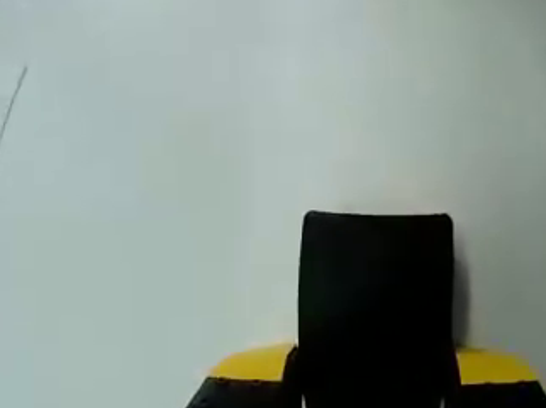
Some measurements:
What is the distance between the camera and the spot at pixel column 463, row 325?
I'd estimate 12.2 cm.

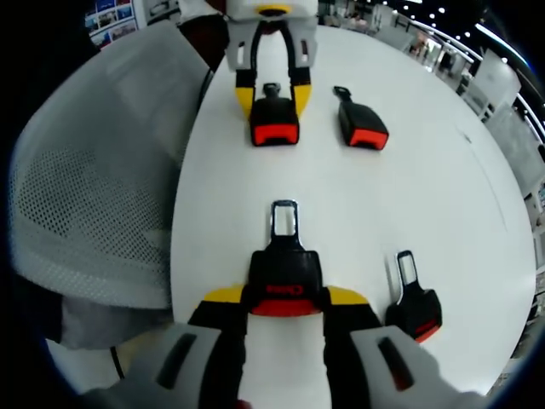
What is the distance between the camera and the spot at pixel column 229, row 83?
I'd estimate 26.5 cm.

